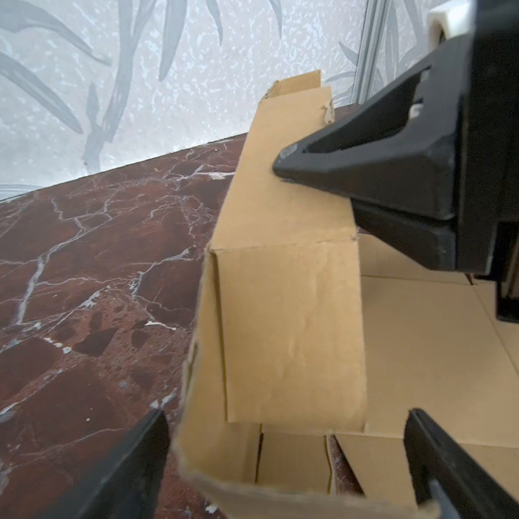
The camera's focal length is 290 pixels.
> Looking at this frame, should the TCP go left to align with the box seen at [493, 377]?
no
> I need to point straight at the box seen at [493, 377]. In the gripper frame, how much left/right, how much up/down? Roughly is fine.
0.17 m right, 0.10 m down
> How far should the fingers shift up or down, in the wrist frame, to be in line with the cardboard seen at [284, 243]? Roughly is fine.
0.05 m up
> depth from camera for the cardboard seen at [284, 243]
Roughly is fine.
about 0.09 m
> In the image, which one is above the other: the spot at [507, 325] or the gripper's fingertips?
the spot at [507, 325]
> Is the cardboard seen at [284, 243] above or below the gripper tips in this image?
above
